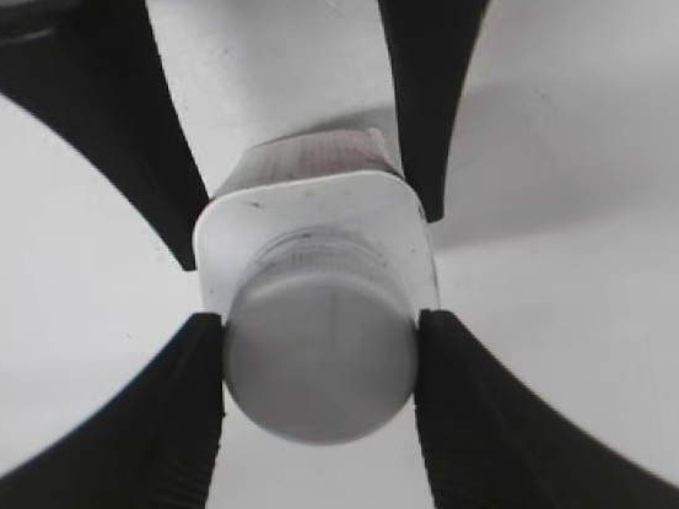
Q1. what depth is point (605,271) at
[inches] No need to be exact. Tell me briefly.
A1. 9 inches or so.

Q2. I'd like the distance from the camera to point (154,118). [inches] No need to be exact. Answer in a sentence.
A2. The camera is 5 inches from point (154,118).

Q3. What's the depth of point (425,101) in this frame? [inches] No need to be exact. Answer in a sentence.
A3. It's about 5 inches away.

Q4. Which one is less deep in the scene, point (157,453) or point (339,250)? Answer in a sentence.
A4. Point (157,453) sits closer.

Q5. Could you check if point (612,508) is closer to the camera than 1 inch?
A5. No.

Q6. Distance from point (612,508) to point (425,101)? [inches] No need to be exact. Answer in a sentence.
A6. The distance is about 3 inches.

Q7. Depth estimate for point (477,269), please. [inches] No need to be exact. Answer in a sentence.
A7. The depth is 9 inches.

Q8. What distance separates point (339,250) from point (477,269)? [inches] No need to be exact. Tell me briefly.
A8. ~5 inches

